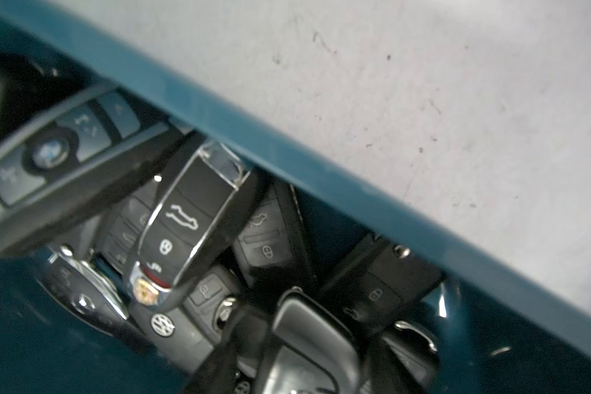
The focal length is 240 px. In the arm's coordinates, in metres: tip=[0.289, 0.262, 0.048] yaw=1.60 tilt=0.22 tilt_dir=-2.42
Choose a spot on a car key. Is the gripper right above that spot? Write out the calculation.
Car key: at (208, 201)
Where the gripper would land: (304, 353)
Error right in the image ≈ -0.030 m
Error up in the image ≈ 0.057 m
Image right, in the arm's axes = (cos(yaw), sin(yaw)) = (cos(1.60), sin(1.60)) = (-0.029, 1.000)
Image up, in the arm's axes = (-sin(yaw), cos(yaw)) = (-1.000, -0.029)
Move = error right × image right + error up × image up = -0.030 × (-0.029, 1.000) + 0.057 × (-1.000, -0.029) = (-0.056, -0.032) m
Goal = tip + move = (0.289, 0.262) + (-0.056, -0.032) = (0.233, 0.230) m
Distance to move = √((-0.056)² + (-0.032)²) = 0.064 m
Lined up (within 0.02 m)? 0.064 ≥ 0.02, so no
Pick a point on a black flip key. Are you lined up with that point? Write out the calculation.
Black flip key: at (271, 245)
Where the gripper would land: (304, 353)
Error right in the image ≈ -0.015 m
Error up in the image ≈ 0.037 m
Image right, in the arm's axes = (cos(yaw), sin(yaw)) = (cos(1.60), sin(1.60)) = (-0.029, 1.000)
Image up, in the arm's axes = (-sin(yaw), cos(yaw)) = (-1.000, -0.029)
Move = error right × image right + error up × image up = -0.015 × (-0.029, 1.000) + 0.037 × (-1.000, -0.029) = (-0.037, -0.016) m
Goal = tip + move = (0.289, 0.262) + (-0.037, -0.016) = (0.252, 0.246) m
Distance to move = √((-0.037)² + (-0.016)²) = 0.040 m
Lined up (within 0.02 m)? 0.040 ≥ 0.02, so no
